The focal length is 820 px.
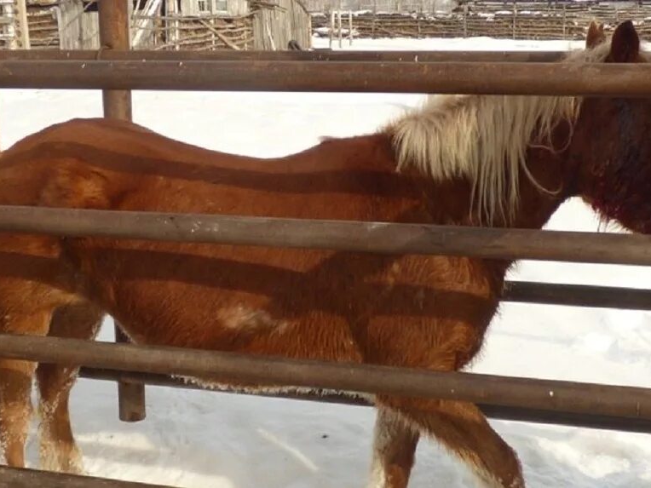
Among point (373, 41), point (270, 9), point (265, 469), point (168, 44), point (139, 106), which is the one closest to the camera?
point (265, 469)

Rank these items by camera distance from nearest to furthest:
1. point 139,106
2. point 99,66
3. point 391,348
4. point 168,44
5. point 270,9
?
point 99,66 < point 391,348 < point 139,106 < point 168,44 < point 270,9

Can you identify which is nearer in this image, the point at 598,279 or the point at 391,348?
the point at 391,348

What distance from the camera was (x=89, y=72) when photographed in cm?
204

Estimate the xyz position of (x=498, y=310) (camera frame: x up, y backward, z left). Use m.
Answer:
(-0.24, -2.90, -0.62)

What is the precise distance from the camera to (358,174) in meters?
2.78

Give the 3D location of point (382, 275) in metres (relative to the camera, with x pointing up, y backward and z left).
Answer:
(-0.10, -2.63, -0.18)

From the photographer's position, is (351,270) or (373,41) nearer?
(351,270)

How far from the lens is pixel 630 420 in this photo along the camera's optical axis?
2.88 m

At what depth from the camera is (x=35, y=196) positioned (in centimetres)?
289

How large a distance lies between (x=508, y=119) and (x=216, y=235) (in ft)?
3.55

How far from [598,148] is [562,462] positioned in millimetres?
1877

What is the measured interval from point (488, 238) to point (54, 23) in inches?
786

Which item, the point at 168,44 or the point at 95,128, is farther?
the point at 168,44

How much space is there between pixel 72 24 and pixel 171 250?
1844 cm

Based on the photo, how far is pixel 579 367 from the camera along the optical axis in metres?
4.98

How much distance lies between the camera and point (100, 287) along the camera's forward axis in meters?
2.96

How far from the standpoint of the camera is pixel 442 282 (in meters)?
2.60

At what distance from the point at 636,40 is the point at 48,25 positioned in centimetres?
1957

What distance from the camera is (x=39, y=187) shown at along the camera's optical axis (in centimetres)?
290

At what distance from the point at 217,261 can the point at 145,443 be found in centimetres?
174

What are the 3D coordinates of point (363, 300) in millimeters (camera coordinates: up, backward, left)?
(-183, -2655, -123)

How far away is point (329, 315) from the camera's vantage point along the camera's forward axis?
2.72m
